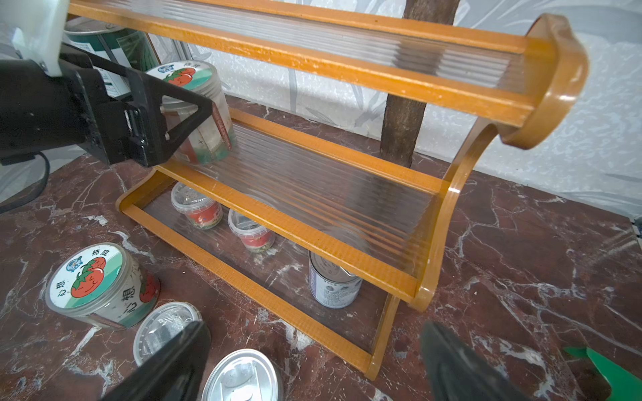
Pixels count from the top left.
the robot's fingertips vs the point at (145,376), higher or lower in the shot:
Higher
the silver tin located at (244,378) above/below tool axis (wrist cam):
Down by 6.7 inches
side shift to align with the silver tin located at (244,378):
Left by 2.9 inches
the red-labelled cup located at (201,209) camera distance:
13.7 inches
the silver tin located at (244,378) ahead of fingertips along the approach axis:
2.8 inches
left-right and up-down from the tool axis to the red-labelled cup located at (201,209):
Left by 6.9 inches; down by 3.0 inches
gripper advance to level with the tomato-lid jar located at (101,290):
5.0 inches
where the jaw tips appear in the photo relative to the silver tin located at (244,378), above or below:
Above
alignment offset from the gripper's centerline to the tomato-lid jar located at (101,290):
Left by 9.8 inches; down by 4.5 inches
